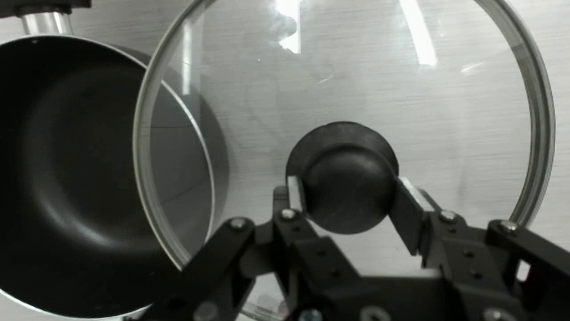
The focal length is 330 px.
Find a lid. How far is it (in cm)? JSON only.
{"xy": [422, 69], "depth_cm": 34.8}
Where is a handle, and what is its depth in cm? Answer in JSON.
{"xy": [42, 14], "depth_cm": 25.3}
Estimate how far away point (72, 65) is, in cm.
32.5
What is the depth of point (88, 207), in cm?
38.5
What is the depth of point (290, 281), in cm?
11.1
